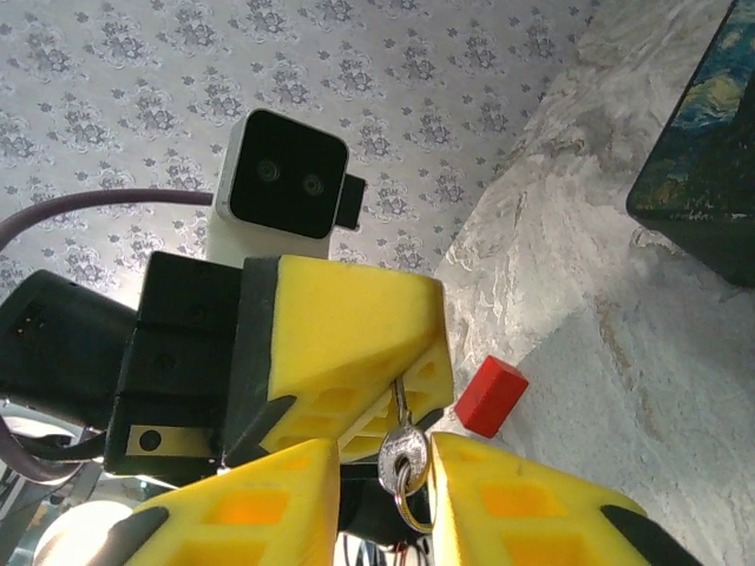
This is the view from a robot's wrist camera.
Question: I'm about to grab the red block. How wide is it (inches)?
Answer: 1.5 inches

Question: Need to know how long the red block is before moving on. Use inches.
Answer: 2.5 inches

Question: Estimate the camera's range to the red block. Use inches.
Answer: 14.8 inches

